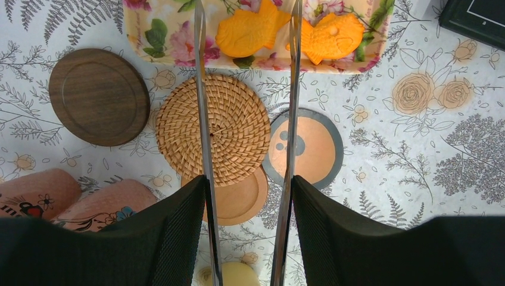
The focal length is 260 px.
### gap between jaw tips and the dark wooden coaster at (x=99, y=95)?
a. 33 inches
b. 7 inches
c. 15 inches
d. 3 inches
b

### how much do we shift the wrist sideways to center the fingers on the smiley coaster at (x=320, y=146)
a. 3 inches to the right
b. 3 inches to the left
a

### Please find the distance between the wicker coaster at (x=239, y=123) and the gripper's fingertips.
a. 12 inches
b. 4 inches
c. 7 inches
d. 21 inches
b

### From the tips of the fingers, how far forward along the approach axis is the fish-shaped biscuit at (x=248, y=30)?
a. 8 inches
b. 5 inches
c. 13 inches
b

### Would the gripper have to move left or right to meet the floral tray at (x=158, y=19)?
a. right
b. left
b

